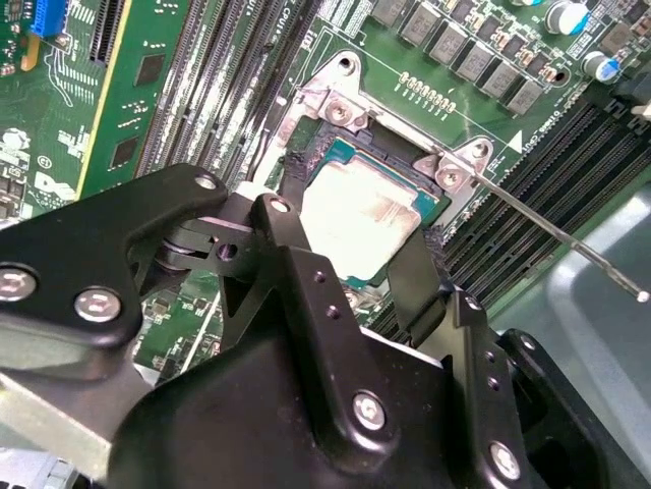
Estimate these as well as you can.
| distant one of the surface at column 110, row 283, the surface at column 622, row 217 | the surface at column 622, row 217 |
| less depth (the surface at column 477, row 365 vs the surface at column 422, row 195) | the surface at column 477, row 365 |
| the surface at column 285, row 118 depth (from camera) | 14.0 centimeters |
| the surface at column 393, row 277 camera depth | 15.3 centimeters |
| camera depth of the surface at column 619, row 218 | 15.6 centimeters |
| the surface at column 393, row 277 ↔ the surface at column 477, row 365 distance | 6.6 centimeters |
